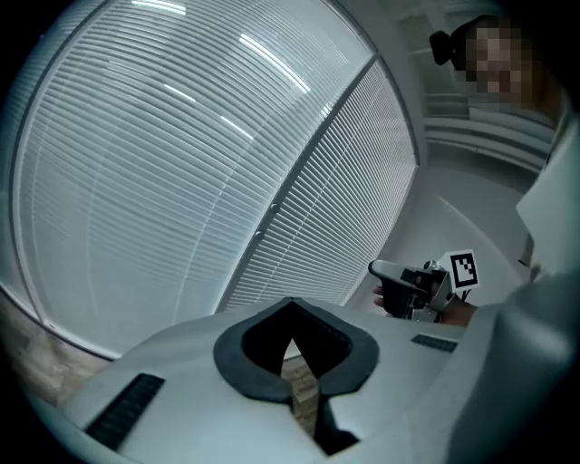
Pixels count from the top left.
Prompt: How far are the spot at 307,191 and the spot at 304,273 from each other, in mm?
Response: The segment joining the spot at 307,191 and the spot at 304,273 has a length of 418 millimeters.

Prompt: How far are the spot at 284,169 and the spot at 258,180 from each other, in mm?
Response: The segment joining the spot at 284,169 and the spot at 258,180 has a length of 99 millimeters.

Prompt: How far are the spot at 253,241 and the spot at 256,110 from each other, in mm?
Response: The segment joining the spot at 253,241 and the spot at 256,110 has a length of 437 millimeters.

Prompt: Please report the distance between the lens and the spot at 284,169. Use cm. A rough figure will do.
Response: Seen from the camera, the spot at 284,169 lies at a depth of 46 centimeters.

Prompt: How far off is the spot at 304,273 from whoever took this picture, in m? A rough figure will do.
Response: The distance between the lens and the spot at 304,273 is 0.70 meters.

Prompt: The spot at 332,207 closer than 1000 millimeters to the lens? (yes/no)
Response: yes

